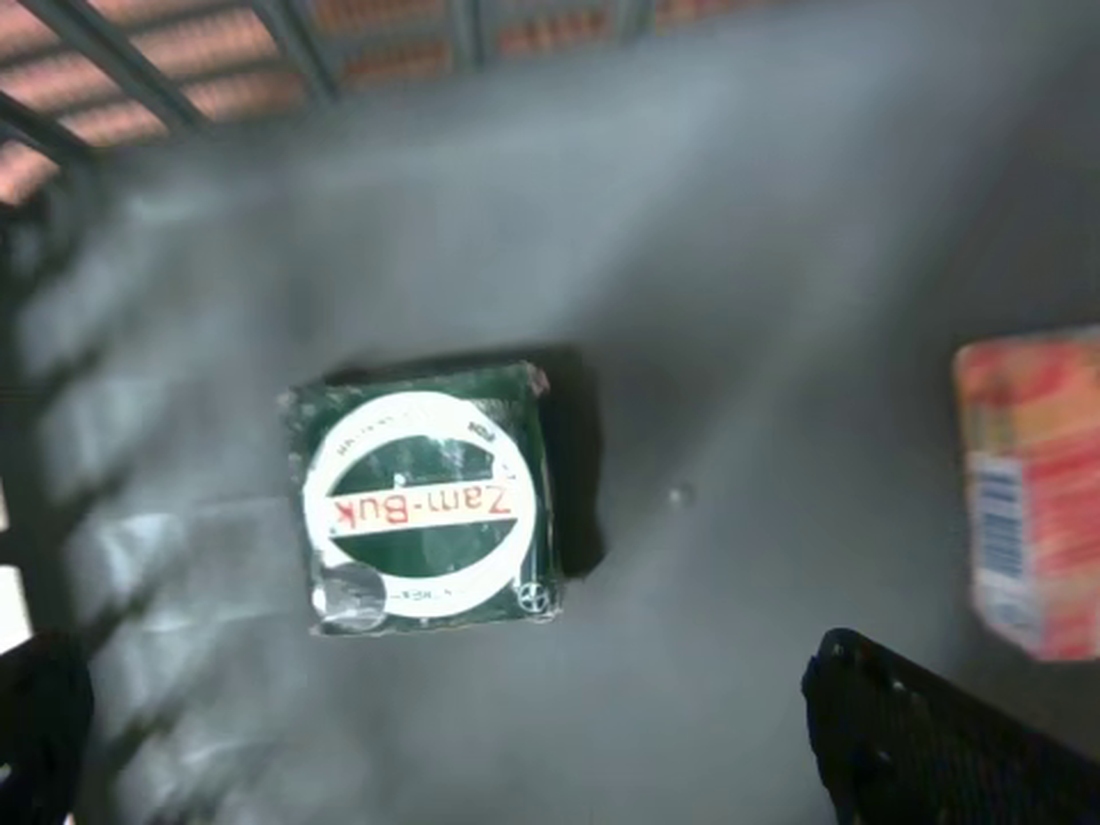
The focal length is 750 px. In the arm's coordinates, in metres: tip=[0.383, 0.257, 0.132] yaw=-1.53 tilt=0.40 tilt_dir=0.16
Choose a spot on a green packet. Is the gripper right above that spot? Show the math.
Green packet: pixel (418, 457)
Going straight down, the gripper lands at: (454, 534)
Offset right in the picture ≈ -0.009 m
Offset up in the picture ≈ 0.018 m
Picture right, in the arm's axes = (cos(yaw), sin(yaw)) = (cos(-1.53), sin(-1.53)) = (0.041, -0.999)
Picture up, in the arm's axes = (-sin(yaw), cos(yaw)) = (0.999, 0.041)
Move = offset right · picture right + offset up · picture up = -0.009 · (0.041, -0.999) + 0.018 · (0.999, 0.041) = (0.018, 0.010) m
Goal = tip + move = (0.383, 0.257) + (0.018, 0.010) = (0.401, 0.267) m
Distance to move = √(0.018² + 0.010²) = 0.021 m
Lined up (within 0.02 m)? 0.021 ≥ 0.02, so no
